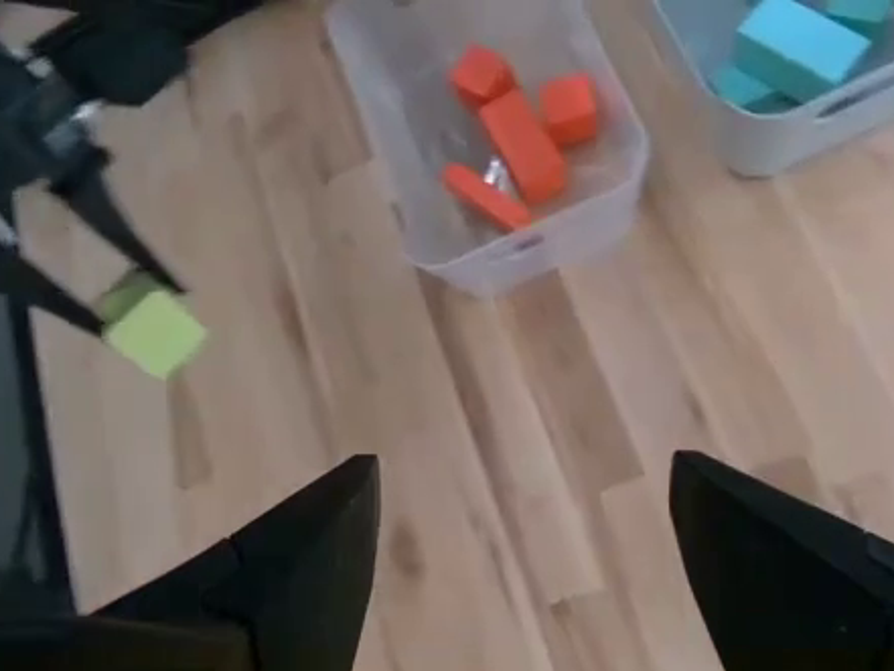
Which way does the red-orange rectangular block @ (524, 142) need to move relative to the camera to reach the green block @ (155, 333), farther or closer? closer
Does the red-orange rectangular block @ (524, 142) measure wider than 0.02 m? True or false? true
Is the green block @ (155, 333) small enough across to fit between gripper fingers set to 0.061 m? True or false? true
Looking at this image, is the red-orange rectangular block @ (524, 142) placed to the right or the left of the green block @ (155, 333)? right
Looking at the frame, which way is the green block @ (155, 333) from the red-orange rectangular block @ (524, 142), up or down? down
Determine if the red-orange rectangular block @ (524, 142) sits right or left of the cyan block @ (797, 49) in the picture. left
